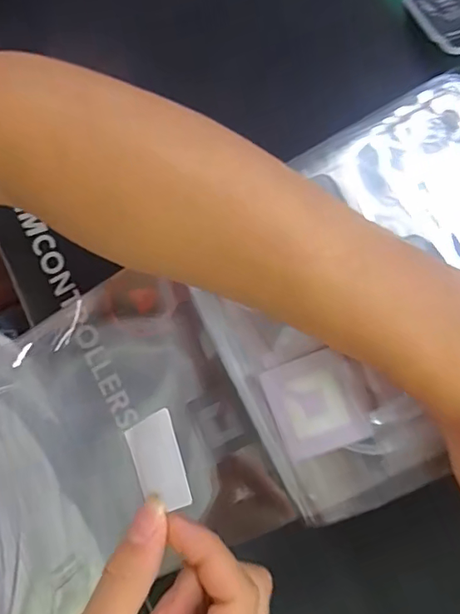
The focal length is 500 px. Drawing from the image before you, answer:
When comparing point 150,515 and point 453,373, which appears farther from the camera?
point 150,515

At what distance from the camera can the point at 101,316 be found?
1.040ft

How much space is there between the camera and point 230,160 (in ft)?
0.649

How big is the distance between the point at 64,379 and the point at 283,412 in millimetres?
281

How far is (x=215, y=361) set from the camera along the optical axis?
0.303m

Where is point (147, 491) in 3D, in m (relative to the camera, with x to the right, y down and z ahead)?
(-0.036, 0.080, 0.229)

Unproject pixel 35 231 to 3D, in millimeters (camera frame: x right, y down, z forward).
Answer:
(-125, -49, 328)

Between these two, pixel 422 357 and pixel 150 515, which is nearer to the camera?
pixel 422 357

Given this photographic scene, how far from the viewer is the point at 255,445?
0.305 m

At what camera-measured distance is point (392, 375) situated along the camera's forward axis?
185mm

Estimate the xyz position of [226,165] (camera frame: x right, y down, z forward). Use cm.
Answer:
(-0.1, -5.6, 19.5)

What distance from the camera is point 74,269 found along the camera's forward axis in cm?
32.4

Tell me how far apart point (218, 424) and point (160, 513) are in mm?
89

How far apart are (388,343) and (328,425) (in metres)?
0.056

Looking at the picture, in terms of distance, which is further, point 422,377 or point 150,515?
point 150,515

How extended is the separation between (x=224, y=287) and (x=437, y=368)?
0.092m

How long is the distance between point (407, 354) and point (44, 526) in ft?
0.950

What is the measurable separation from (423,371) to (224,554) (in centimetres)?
11.4

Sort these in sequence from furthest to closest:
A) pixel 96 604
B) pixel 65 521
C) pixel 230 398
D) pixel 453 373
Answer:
pixel 65 521
pixel 230 398
pixel 96 604
pixel 453 373

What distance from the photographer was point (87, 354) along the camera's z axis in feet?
1.033

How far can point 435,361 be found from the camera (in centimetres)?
17.1

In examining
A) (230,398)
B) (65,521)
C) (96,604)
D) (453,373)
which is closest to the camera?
(453,373)

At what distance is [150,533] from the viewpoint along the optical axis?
219 millimetres
